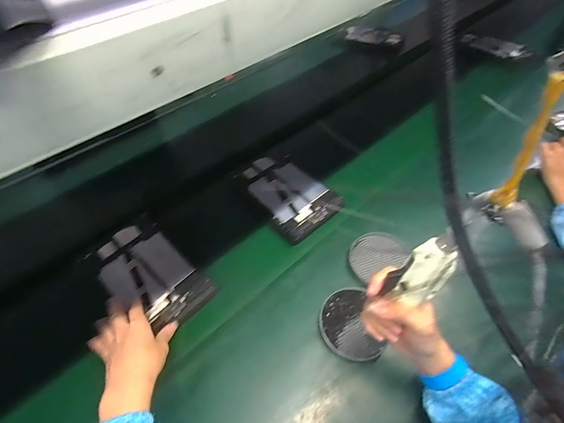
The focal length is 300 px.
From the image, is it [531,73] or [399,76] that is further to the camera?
[399,76]

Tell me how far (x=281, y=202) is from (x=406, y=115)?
0.868 metres

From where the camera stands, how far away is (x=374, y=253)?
56.7cm

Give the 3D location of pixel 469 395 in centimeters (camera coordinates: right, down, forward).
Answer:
(22.4, 21.9, 36.3)

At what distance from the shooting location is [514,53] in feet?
3.193

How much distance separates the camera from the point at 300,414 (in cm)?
43.7

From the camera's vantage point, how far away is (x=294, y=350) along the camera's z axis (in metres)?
0.480

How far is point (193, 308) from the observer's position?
20.80 inches

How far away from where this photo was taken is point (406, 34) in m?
1.065

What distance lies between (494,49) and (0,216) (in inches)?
60.50

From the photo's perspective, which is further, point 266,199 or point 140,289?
point 266,199

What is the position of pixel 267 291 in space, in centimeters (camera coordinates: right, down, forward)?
(-2.6, 14.1, 53.1)

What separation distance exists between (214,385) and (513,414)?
0.380 m

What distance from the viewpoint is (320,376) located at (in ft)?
1.505

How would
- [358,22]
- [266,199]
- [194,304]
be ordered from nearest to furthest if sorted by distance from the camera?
1. [194,304]
2. [266,199]
3. [358,22]

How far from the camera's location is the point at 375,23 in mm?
1105

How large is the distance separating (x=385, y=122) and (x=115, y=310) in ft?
4.034

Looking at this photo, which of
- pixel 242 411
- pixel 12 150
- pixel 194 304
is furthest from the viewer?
pixel 194 304

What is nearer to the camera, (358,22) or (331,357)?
(331,357)

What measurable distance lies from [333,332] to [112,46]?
1.523 ft

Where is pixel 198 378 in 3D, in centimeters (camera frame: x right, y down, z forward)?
(-12.6, 25.1, 45.8)

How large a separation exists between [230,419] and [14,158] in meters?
0.428

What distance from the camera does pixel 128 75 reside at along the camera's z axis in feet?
0.630
